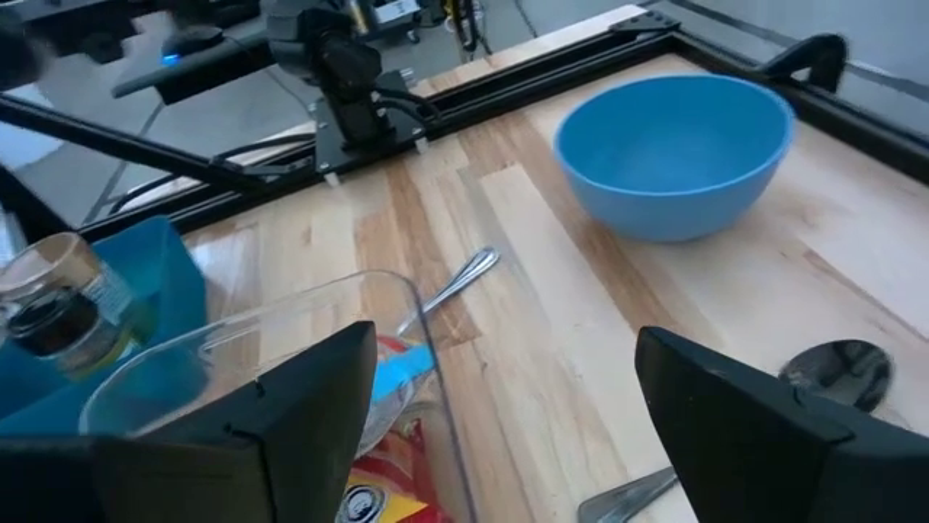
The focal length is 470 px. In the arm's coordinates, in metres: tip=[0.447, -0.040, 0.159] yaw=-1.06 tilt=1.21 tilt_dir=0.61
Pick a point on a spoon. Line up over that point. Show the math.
Spoon: at (844, 369)
Going straight down, the gripper lands: below the picture
Error right in the picture ≈ 0.142 m
Error up in the picture ≈ 0.067 m
Picture right, in the arm's axes = (cos(yaw), sin(yaw)) = (cos(-1.06), sin(-1.06)) = (0.489, -0.872)
Picture up, in the arm's axes = (-sin(yaw), cos(yaw)) = (0.872, 0.489)
Move = error right * picture right + error up * picture up = 0.142 * (0.489, -0.872) + 0.067 * (0.872, 0.489) = (0.128, -0.091) m
New position = tip + move = (0.447, -0.040) + (0.128, -0.091) = (0.575, -0.131) m
Length of the move = sqrt(0.128^2 + (-0.091)^2) = 0.157 m
Lined up to begin with (within 0.02 m)? 0.157 >= 0.02, so no
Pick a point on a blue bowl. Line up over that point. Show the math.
Blue bowl: at (672, 144)
Going straight down, the gripper lands: below the picture
Error right in the picture ≈ 0.127 m
Error up in the picture ≈ 0.278 m
Picture right, in the arm's axes = (cos(yaw), sin(yaw)) = (cos(-1.06), sin(-1.06)) = (0.489, -0.872)
Picture up, in the arm's axes = (-sin(yaw), cos(yaw)) = (0.872, 0.489)
Move = error right * picture right + error up * picture up = 0.127 * (0.489, -0.872) + 0.278 * (0.872, 0.489) = (0.305, 0.025) m
New position = tip + move = (0.447, -0.040) + (0.305, 0.025) = (0.752, -0.015) m
Length of the move = sqrt(0.305^2 + 0.025^2) = 0.306 m
Lined up to begin with (within 0.02 m)? 0.306 >= 0.02, so no
